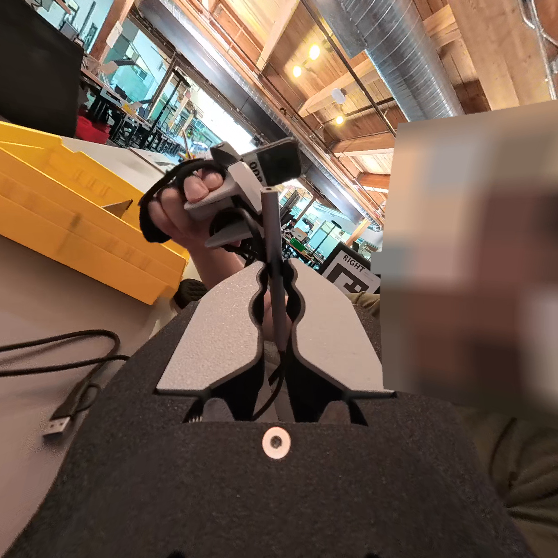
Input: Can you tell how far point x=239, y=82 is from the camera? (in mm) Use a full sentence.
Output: The range from the camera to point x=239, y=82 is 4888mm.
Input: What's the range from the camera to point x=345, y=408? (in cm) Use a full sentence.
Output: Point x=345, y=408 lies at roughly 5.9cm from the camera.
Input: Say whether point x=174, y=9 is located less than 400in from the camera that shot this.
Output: Yes.
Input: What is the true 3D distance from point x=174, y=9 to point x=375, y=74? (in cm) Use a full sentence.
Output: The real-world distance between point x=174, y=9 and point x=375, y=74 is approximately 399.6cm.
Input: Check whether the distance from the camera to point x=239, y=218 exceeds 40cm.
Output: No.
